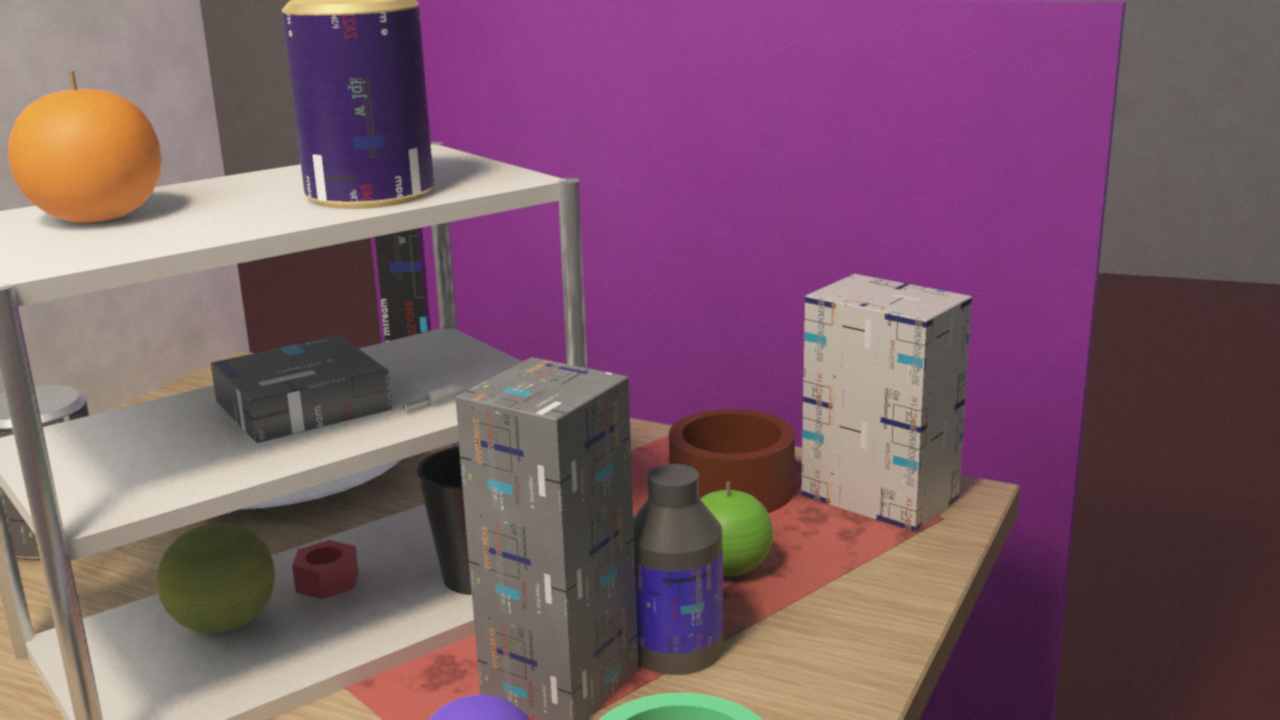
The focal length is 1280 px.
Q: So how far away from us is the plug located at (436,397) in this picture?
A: 31.0in.
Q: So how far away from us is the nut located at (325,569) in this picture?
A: 32.8in.
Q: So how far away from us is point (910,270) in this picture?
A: 48.8in.
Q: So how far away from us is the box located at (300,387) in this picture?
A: 29.6in.
